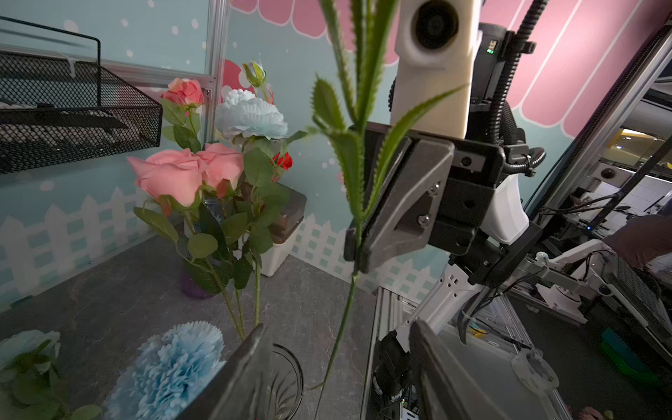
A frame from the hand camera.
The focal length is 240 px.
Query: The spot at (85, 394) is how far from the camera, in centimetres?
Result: It's about 38.5 centimetres away.
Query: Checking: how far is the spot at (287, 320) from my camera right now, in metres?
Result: Looks like 0.618 metres.
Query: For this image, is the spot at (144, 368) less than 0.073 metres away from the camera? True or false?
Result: false
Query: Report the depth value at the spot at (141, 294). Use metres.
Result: Close to 0.551 metres.
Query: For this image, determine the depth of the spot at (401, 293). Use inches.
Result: 32.9 inches from the camera.
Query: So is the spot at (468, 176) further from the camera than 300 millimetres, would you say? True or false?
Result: false
